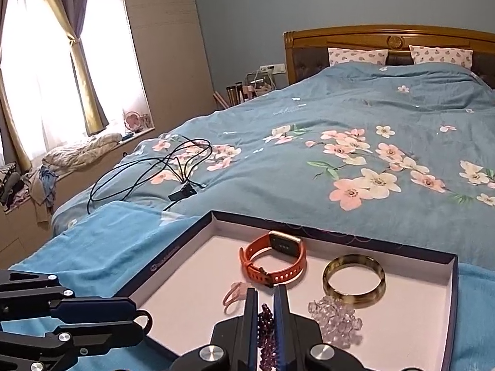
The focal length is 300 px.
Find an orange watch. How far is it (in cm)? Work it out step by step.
Location: (289, 245)
Endpoints: (246, 274), (304, 244)
Span in pixels = sqrt((304 - 246)^2 + (274 - 244)^2) = 65 px
Real span ≈ 6.7 cm
Depth = focal length * real span / span in pixels = 300 * 6.7 / 65 = 30.9 cm
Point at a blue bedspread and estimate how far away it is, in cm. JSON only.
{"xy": [423, 156], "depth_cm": 69.7}
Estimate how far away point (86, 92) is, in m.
2.00
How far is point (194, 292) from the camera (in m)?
0.30
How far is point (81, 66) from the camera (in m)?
1.88
